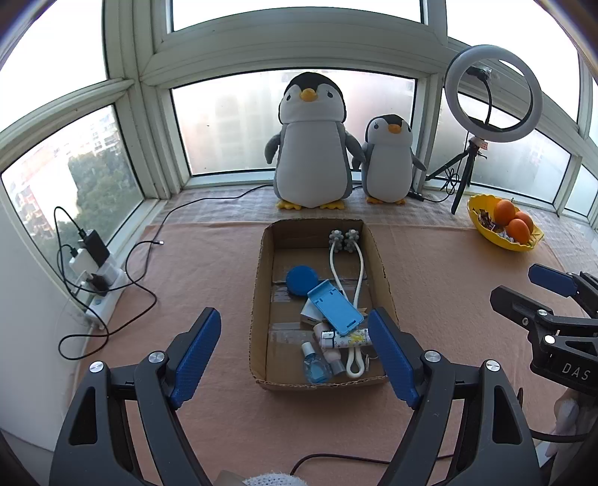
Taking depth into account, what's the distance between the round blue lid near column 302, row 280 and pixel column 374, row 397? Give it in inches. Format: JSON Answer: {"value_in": 7.8}
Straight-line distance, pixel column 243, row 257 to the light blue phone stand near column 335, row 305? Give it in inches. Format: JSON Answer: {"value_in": 8.0}
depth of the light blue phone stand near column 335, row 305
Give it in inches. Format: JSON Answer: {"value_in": 11.3}
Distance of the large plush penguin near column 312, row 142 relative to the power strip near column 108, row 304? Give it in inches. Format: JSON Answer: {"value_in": 19.9}
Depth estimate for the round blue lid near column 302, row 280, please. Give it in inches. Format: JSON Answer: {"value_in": 13.6}
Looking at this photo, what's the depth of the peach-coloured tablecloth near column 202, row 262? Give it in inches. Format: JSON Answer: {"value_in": 16.2}
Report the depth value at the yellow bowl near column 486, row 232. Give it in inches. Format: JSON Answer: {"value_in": 15.1}
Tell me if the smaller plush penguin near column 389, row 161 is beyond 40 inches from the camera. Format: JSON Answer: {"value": false}
